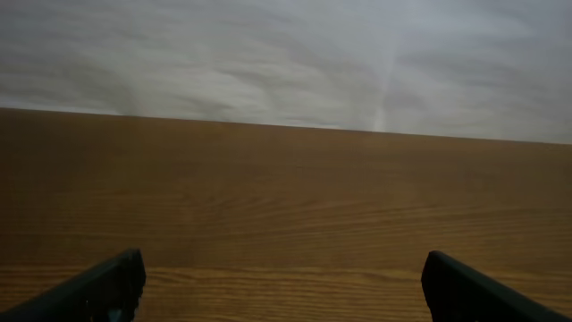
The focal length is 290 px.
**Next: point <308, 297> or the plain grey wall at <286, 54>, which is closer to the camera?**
point <308, 297>

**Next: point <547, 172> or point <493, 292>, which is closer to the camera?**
point <493, 292>

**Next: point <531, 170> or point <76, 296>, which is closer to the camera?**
point <76, 296>

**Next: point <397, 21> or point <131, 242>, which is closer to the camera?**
point <131, 242>

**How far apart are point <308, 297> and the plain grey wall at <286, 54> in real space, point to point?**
44 cm

